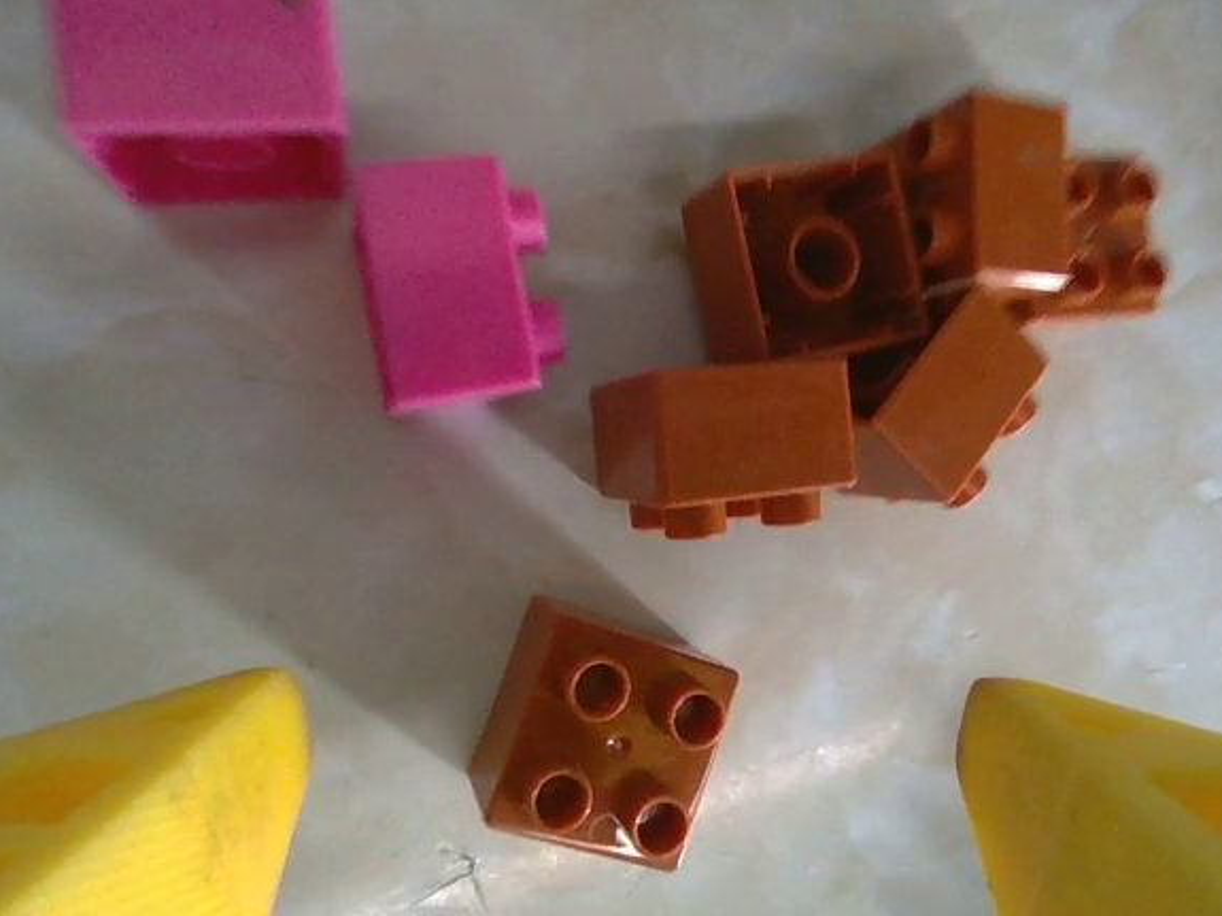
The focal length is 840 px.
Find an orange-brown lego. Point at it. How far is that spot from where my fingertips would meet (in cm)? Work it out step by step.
Where the fingertips would meet: at (634, 718), depth ≈ 9.4 cm
Orange-brown lego: at (606, 723), depth ≈ 12.3 cm
Ahead = object depth − fingertip depth = 12.3 − 9.4 = 2.9 cm
Right of the fingertips ≈ -0.4 cm
Down from the fingertips ≈ 1.1 cm
Distance = √(ahead² + right² + down²) = √(2.9² + (-0.4)² + 1.1²) = 3.1 cm
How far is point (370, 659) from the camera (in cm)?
13.2
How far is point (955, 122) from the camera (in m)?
0.137
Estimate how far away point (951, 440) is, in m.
0.130
